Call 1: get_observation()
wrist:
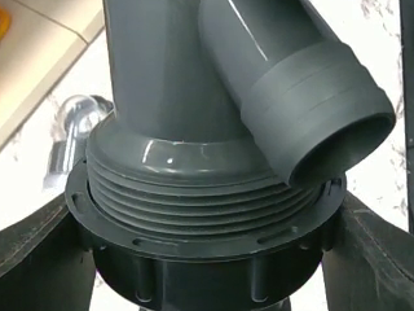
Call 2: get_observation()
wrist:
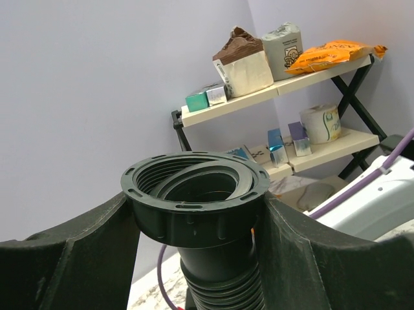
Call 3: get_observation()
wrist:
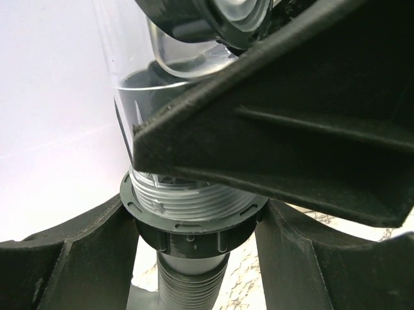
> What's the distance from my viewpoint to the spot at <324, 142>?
About 6.9 cm
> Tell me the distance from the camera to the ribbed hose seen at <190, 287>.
About 12.3 cm
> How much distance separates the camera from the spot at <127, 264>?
About 11.3 cm
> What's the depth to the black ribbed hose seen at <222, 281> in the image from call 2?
About 11.9 cm
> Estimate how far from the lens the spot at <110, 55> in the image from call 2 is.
About 69.8 cm
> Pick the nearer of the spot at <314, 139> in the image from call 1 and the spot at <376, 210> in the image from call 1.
The spot at <314, 139> in the image from call 1
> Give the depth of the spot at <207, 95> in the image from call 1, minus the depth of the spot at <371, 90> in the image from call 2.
-64.3 cm
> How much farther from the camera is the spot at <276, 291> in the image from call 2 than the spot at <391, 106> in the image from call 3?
3.2 cm
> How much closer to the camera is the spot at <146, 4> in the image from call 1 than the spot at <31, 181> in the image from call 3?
49.6 cm
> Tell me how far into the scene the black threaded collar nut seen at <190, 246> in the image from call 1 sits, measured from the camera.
About 10.3 cm
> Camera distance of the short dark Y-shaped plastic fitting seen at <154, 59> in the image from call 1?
About 9.7 cm
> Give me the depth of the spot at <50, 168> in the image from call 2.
About 64.3 cm
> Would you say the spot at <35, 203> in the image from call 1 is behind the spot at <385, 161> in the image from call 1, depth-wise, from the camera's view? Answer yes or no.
Yes
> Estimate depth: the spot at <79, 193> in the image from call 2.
About 68.3 cm
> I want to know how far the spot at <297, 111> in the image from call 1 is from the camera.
About 8.1 cm
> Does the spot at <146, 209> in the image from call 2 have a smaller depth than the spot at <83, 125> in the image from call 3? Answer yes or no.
Yes
